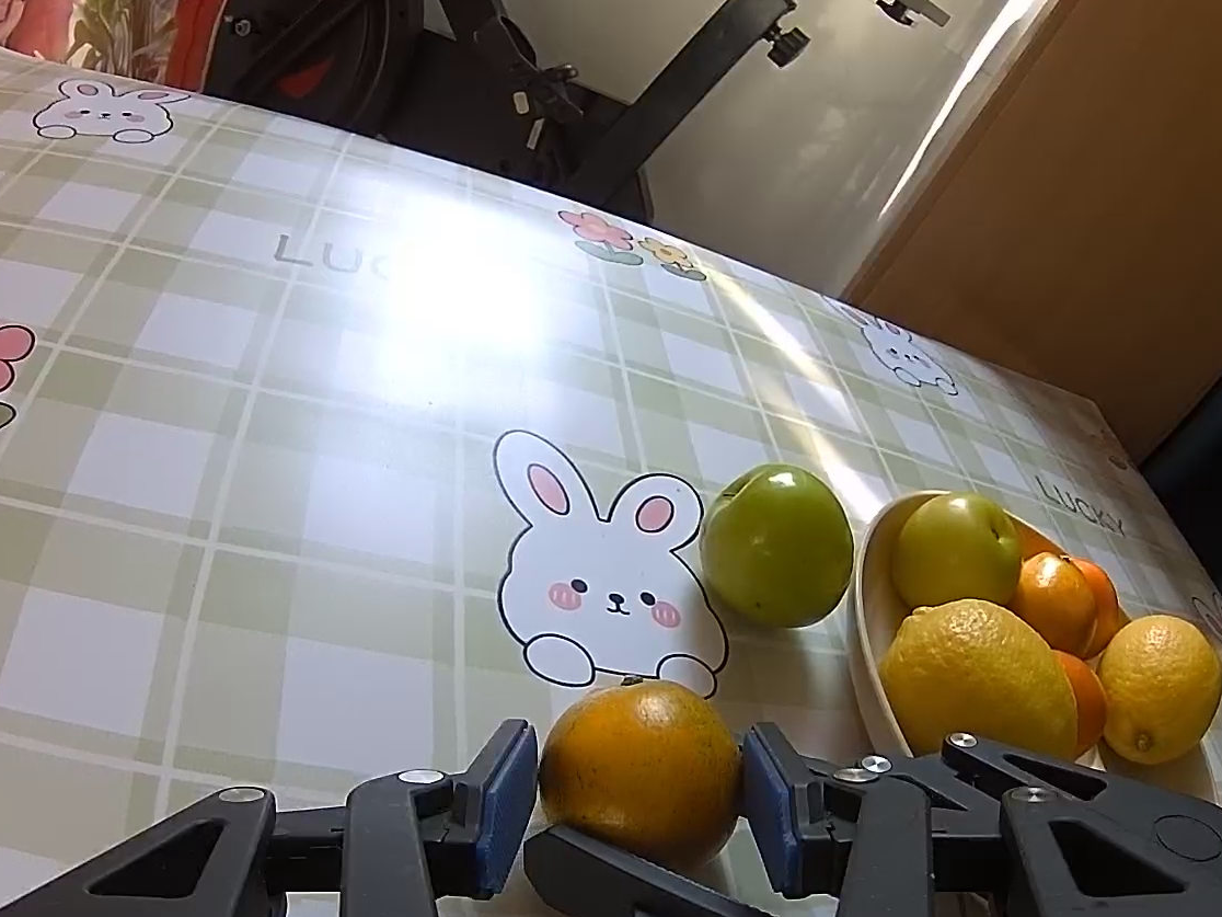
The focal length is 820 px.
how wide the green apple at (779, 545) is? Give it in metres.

0.045 metres

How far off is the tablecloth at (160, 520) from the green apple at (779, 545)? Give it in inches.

6.3 inches

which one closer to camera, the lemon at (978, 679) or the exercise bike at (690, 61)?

The lemon

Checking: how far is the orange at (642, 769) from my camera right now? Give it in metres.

0.136 metres

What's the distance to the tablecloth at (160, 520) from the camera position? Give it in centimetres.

17.5 centimetres

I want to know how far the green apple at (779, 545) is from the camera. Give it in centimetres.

22.0 centimetres

